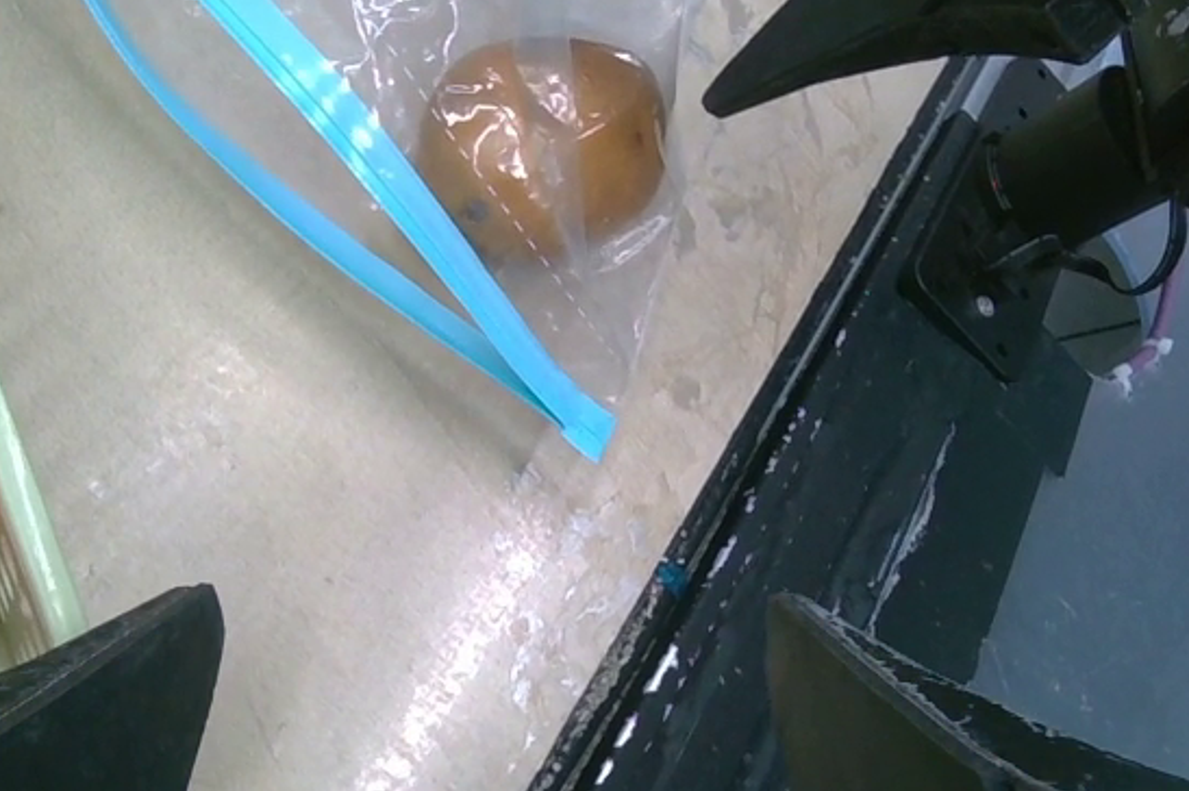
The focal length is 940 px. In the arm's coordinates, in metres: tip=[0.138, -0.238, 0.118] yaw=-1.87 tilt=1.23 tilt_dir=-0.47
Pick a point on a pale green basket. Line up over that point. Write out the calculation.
Pale green basket: at (33, 620)
Spot straight below the gripper: (318, 683)
Error right in the picture ≈ -0.065 m
Error up in the picture ≈ -0.001 m
Picture right, in the arm's axes = (cos(yaw), sin(yaw)) = (cos(-1.87), sin(-1.87)) = (-0.295, -0.956)
Picture up, in the arm's axes = (-sin(yaw), cos(yaw)) = (0.956, -0.295)
Move = error right * picture right + error up * picture up = -0.065 * (-0.295, -0.956) + (-0.001) * (0.956, -0.295) = (0.018, 0.062) m
Target = tip + move = (0.138, -0.238) + (0.018, 0.062) = (0.156, -0.176) m
Distance to move = sqrt(0.018^2 + 0.062^2) = 0.065 m
Lined up already (within 0.02 m)? 0.065 >= 0.02, so no
